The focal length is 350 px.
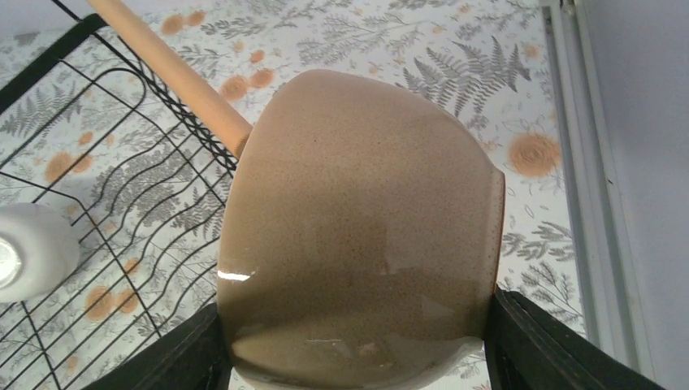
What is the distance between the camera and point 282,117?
87 mm

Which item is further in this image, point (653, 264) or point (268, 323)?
point (653, 264)

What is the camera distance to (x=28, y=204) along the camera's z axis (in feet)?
1.273

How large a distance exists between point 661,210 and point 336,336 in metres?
0.293

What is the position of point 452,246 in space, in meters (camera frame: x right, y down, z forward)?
(0.026, 0.012, 0.086)

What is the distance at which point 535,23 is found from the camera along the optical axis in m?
0.383

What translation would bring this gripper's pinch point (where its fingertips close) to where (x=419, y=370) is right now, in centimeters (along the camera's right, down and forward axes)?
(1.7, 1.0, -0.7)

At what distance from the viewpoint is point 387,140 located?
0.087 meters

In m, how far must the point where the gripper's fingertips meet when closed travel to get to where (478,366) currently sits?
0.252

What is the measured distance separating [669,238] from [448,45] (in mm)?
280

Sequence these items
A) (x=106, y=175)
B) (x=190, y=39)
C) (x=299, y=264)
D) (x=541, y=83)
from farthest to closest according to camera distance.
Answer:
(x=190, y=39)
(x=106, y=175)
(x=541, y=83)
(x=299, y=264)

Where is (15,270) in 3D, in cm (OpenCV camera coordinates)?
(-33.5, 7.4, 35.0)

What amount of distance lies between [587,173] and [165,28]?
1.935ft

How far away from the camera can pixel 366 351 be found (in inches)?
3.29

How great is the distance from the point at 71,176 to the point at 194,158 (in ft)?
0.636

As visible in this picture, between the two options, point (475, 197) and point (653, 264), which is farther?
point (653, 264)

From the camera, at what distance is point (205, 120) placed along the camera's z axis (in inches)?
7.63

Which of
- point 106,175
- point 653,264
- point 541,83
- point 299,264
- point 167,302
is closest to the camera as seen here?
point 299,264

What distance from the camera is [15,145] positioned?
1.719 ft

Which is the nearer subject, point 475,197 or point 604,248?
point 475,197

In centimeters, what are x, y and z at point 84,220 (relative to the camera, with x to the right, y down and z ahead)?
(-33.8, 2.9, 44.7)

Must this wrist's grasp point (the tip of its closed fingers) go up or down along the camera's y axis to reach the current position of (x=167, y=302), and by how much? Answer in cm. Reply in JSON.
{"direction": "down", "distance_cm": 8.2}

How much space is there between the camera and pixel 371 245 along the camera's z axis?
0.267ft

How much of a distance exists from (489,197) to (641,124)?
0.283 meters

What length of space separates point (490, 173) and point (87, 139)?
0.575 meters

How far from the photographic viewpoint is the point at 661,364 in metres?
0.254

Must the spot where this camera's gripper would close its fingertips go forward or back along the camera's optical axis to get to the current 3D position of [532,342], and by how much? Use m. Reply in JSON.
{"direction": "back", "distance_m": 0.024}
